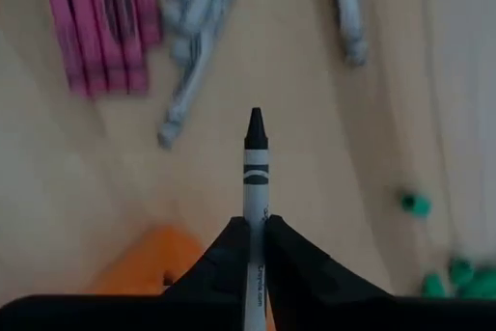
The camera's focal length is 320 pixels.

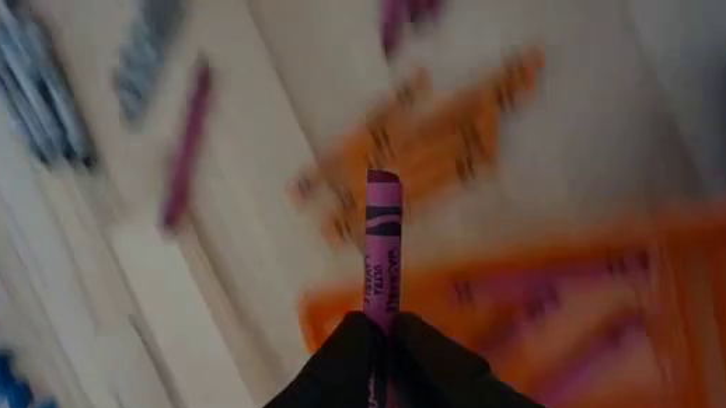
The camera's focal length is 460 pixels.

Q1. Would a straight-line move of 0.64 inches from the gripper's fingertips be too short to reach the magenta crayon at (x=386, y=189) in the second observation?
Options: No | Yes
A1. Yes

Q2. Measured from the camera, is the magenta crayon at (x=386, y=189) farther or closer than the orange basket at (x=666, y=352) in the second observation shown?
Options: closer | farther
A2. closer

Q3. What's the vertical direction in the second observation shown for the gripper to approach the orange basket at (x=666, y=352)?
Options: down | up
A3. down

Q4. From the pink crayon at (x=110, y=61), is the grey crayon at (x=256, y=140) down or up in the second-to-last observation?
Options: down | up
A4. down

